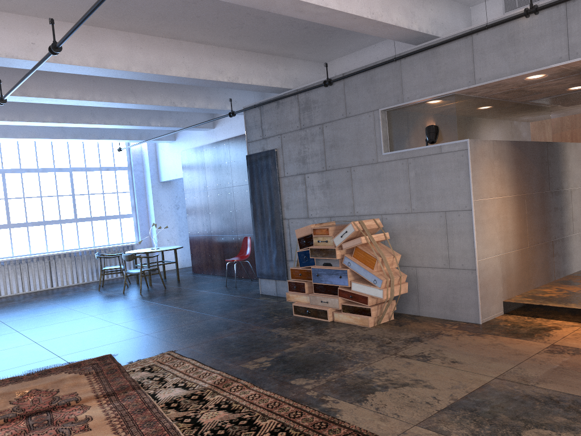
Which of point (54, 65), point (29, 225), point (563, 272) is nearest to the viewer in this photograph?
point (54, 65)

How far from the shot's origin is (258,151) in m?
8.73

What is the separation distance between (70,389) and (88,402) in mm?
529

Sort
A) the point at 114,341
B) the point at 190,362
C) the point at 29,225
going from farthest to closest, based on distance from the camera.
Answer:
the point at 29,225 → the point at 114,341 → the point at 190,362

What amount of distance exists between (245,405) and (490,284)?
3404 mm

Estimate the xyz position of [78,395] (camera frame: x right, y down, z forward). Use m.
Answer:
(-2.09, 1.49, 4.51)

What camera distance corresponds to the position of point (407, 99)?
20.7ft

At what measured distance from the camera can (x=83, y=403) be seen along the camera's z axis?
4.31m

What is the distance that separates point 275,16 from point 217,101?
3351 mm

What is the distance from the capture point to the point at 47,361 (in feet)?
19.2

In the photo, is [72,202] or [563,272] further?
[72,202]

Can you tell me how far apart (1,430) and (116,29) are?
15.7ft

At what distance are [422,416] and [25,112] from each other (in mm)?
8826

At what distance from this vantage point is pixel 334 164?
24.2ft

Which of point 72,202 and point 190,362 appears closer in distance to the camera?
point 190,362

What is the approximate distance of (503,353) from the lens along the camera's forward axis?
15.6 feet

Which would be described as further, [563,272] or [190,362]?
[563,272]

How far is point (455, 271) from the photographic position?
6.03 m

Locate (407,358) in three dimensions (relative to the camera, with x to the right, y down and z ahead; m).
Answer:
(0.93, 1.25, 4.86)

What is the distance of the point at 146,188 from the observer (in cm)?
1422

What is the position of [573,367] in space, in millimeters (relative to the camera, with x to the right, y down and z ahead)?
(2226, 1171, 4267)

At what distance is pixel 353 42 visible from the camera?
25.3 ft

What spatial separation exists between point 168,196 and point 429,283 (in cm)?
982
